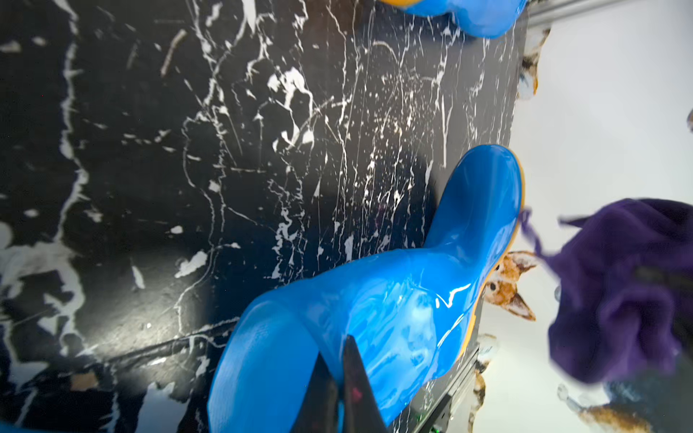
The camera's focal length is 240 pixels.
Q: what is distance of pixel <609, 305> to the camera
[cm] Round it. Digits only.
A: 17
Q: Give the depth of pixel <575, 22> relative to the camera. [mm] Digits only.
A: 495
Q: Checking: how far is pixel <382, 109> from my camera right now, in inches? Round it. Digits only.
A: 8
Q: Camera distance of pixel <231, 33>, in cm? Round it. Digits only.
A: 11
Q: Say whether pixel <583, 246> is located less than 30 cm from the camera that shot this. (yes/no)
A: Yes
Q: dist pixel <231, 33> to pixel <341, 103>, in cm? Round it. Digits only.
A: 7
